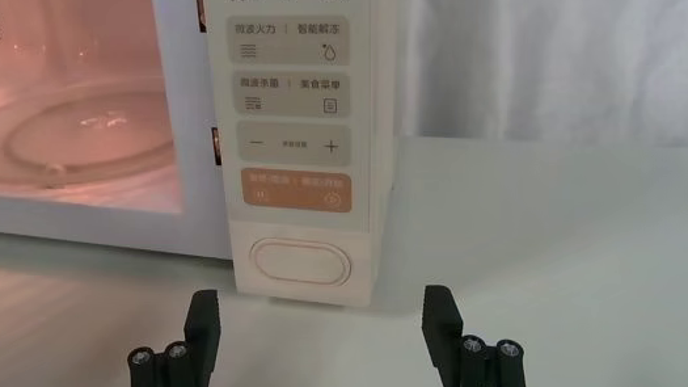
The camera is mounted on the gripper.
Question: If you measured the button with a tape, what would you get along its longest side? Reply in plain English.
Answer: Along its longest axis, the button measures 2.2 inches.

